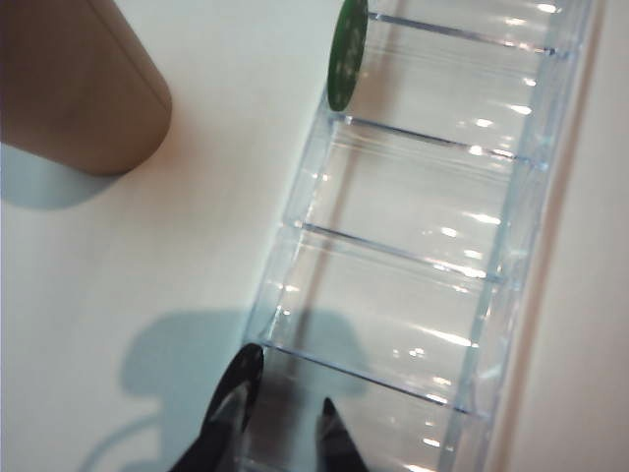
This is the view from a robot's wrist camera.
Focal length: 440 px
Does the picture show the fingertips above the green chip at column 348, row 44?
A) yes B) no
B

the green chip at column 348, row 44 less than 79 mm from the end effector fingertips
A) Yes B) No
B

